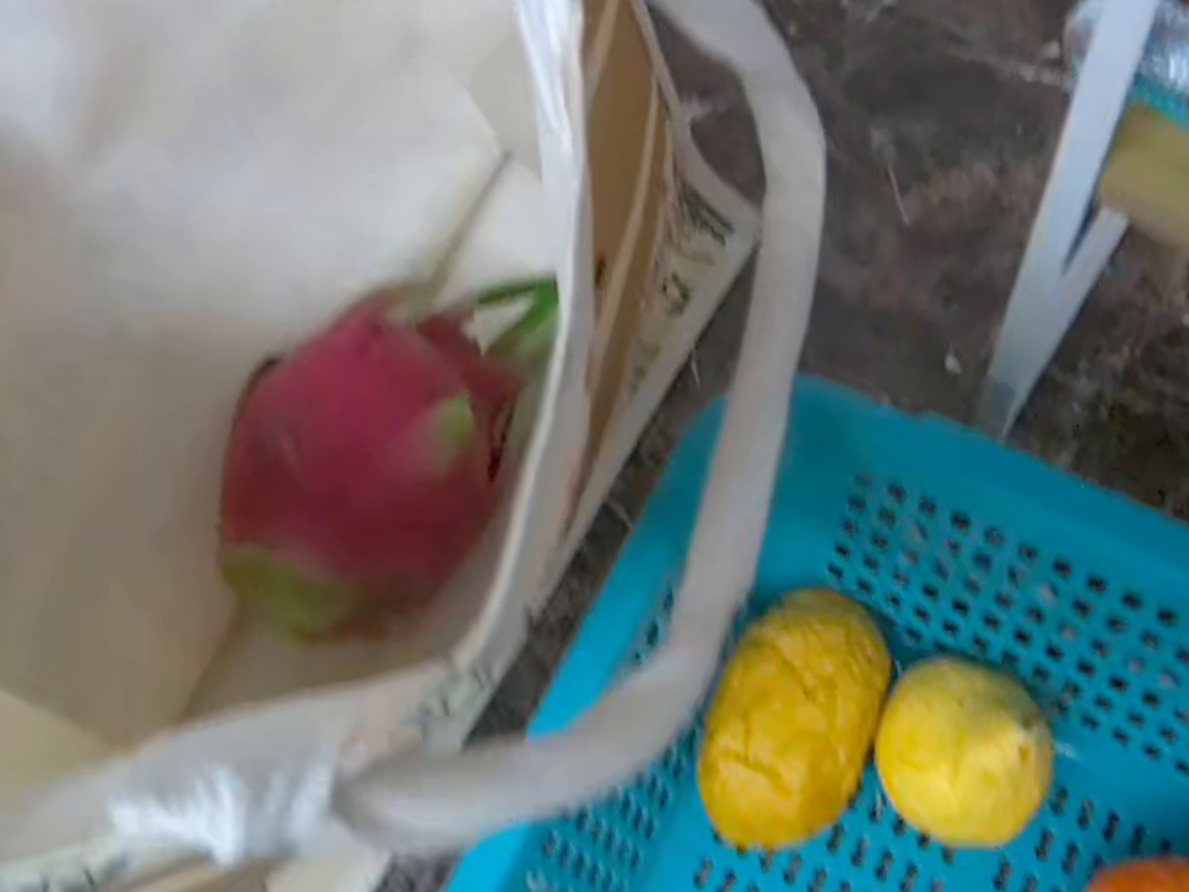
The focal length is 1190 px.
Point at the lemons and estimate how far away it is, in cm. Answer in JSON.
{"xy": [966, 749], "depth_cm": 36.2}
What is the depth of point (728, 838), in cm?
38.0
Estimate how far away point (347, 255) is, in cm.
44.8
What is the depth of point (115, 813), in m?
0.167
